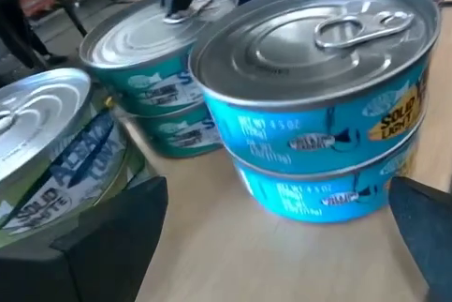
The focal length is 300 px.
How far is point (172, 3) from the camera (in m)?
0.152
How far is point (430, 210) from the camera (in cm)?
8.5
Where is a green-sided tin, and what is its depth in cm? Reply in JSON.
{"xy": [182, 133], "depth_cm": 15.7}
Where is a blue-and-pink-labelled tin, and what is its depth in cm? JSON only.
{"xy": [334, 197], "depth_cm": 10.6}
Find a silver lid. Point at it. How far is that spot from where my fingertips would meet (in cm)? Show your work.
Where the fingertips would meet: at (280, 189), depth ~ 11.0 cm
Silver lid: at (319, 39), depth ~ 10.0 cm
Forward = object depth - fingertip depth = 10.0 - 11.0 = -1.0 cm
Right of the fingertips ~ 1.2 cm
Down from the fingertips ~ -5.1 cm
Total distance = sqrt(forward**2 + right**2 + down**2) = sqrt((-1.0)**2 + 1.2**2 + (-5.1)**2) = 5.3 cm
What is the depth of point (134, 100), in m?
0.145
